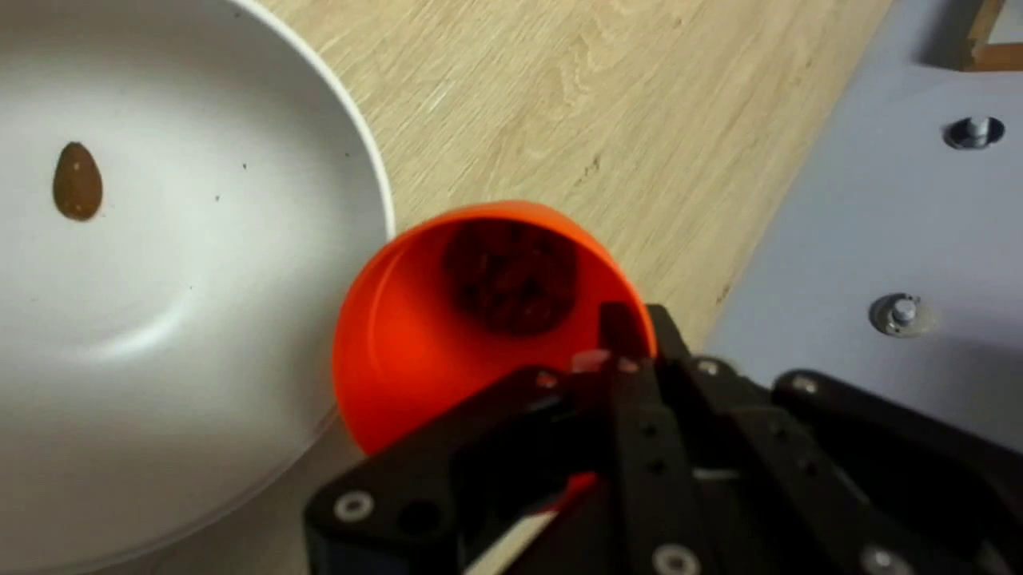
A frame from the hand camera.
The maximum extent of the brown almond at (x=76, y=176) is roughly 0.025 m.
